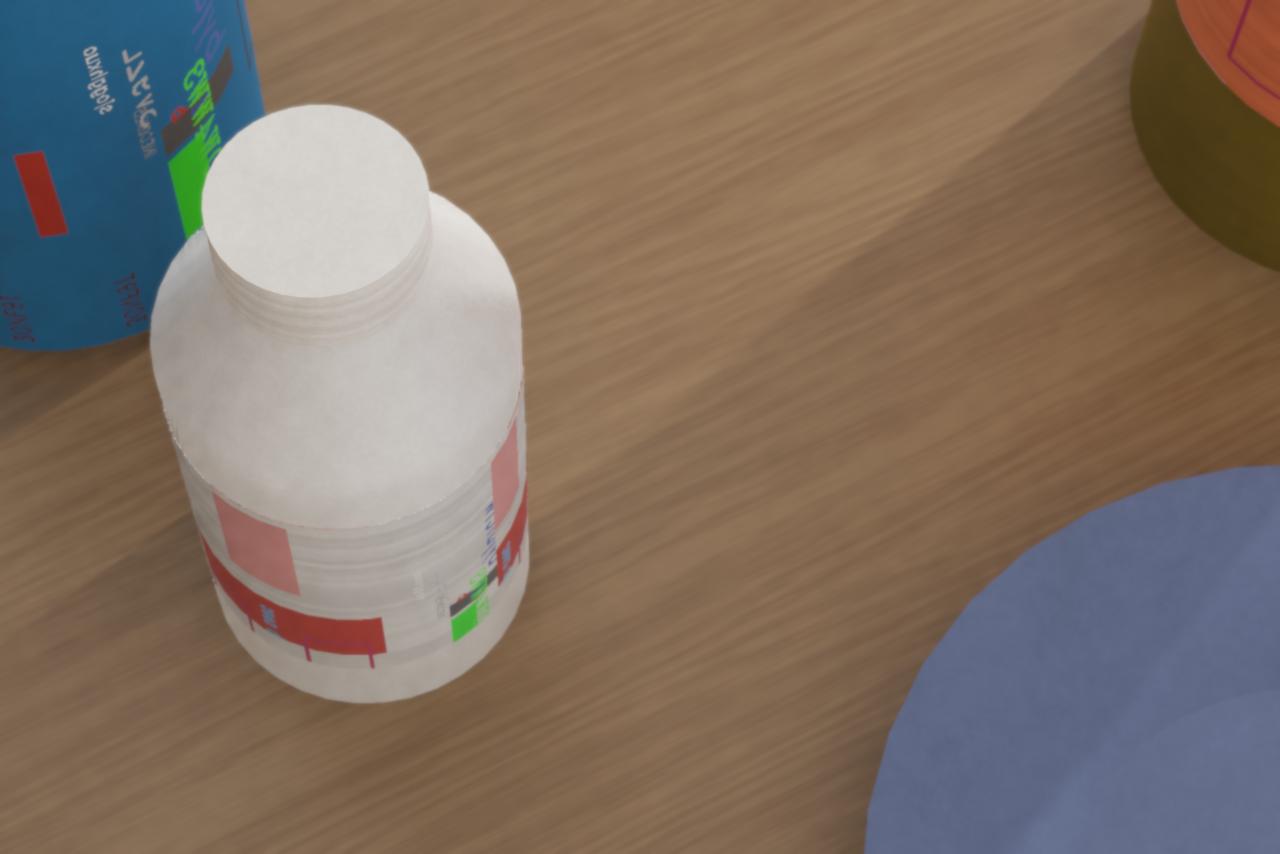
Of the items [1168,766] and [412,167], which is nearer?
[412,167]

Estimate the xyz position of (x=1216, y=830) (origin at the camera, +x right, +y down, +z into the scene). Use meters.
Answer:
(0.092, 0.065, 0.441)

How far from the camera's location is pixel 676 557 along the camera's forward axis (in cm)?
46.5

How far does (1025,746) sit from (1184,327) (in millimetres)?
91

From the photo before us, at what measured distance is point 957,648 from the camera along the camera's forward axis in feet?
1.433

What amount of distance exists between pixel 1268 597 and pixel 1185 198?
82 mm

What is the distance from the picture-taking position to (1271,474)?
1.484ft

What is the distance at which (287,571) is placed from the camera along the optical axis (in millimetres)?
408

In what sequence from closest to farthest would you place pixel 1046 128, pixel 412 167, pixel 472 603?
1. pixel 412 167
2. pixel 472 603
3. pixel 1046 128

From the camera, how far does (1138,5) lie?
52.0cm

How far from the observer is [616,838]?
1.451 ft

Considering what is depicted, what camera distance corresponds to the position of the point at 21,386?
477mm

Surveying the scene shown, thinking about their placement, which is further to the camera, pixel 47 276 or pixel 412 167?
pixel 47 276

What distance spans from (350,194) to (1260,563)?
6.85 inches

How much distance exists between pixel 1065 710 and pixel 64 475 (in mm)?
173

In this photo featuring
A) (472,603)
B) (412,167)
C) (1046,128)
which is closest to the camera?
(412,167)

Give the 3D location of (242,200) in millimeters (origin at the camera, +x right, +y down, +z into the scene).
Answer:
(-52, -30, 363)

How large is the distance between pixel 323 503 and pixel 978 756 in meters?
0.118

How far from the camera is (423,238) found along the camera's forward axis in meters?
0.363

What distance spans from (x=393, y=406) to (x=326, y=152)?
0.119ft

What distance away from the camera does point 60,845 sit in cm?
44.0

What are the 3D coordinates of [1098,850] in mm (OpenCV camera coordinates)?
(73, 68, 439)

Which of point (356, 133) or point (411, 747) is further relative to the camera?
point (411, 747)
